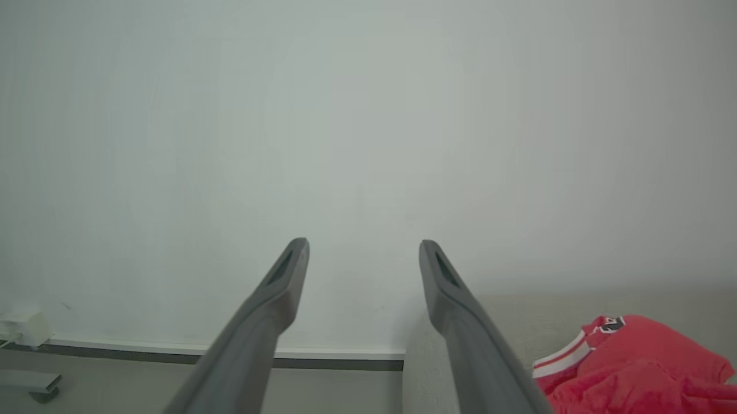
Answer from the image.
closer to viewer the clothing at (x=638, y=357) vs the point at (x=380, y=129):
The clothing at (x=638, y=357).
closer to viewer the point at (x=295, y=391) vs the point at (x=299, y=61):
The point at (x=299, y=61).
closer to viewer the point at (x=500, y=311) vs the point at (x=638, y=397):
The point at (x=638, y=397).
